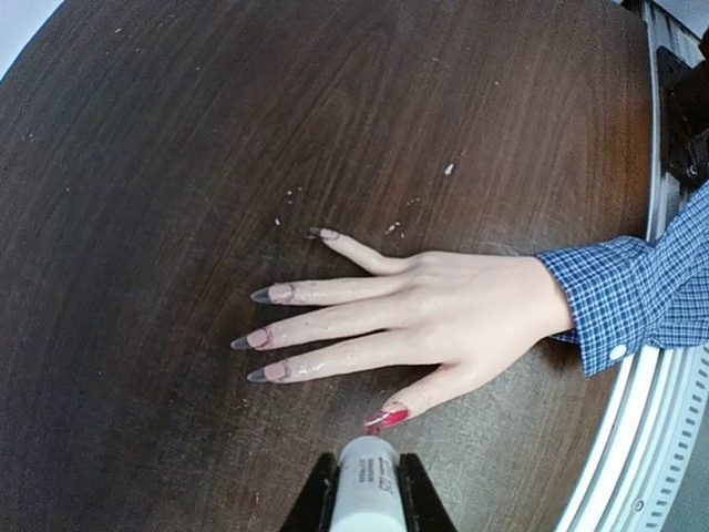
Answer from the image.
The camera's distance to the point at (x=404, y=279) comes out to 8.4 in.
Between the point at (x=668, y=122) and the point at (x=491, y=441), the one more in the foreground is the point at (x=491, y=441).
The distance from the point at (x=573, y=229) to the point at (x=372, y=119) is 6.8 in.
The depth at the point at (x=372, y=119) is 10.2 in.
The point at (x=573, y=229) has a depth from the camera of 10.0 in.
